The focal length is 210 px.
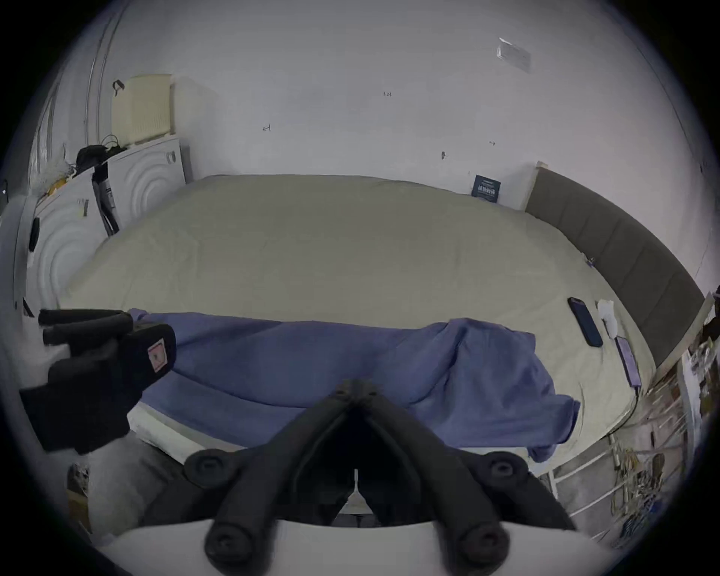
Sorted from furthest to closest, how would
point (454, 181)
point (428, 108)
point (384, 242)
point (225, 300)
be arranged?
1. point (454, 181)
2. point (428, 108)
3. point (384, 242)
4. point (225, 300)

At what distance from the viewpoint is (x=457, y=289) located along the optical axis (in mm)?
357

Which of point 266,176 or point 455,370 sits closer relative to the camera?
point 455,370

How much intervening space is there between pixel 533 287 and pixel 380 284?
36.9 centimetres

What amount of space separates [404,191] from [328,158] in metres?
0.498

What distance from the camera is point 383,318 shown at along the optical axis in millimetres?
295

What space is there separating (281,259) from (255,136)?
42.11 inches

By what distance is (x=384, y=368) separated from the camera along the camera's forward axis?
210 mm

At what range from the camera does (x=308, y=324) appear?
25.1 centimetres

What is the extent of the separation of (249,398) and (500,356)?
10.63 inches

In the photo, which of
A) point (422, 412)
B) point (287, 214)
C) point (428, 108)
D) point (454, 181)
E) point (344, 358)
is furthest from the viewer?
point (454, 181)

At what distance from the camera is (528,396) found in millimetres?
154

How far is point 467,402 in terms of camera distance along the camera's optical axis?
0.551ft

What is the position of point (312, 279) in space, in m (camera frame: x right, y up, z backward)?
(-0.077, 0.014, -0.341)

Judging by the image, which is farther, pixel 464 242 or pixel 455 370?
pixel 464 242

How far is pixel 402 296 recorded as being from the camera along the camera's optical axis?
333 millimetres

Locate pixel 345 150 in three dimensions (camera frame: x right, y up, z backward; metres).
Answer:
(-0.075, 0.729, -0.975)

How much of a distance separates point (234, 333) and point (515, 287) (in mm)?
515

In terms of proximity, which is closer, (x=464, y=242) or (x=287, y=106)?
(x=464, y=242)

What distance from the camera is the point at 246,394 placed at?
0.180 meters

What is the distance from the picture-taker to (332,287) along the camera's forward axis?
1.087ft

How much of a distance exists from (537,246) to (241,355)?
0.858m

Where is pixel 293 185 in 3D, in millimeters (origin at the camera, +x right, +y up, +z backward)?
(-275, 423, -782)
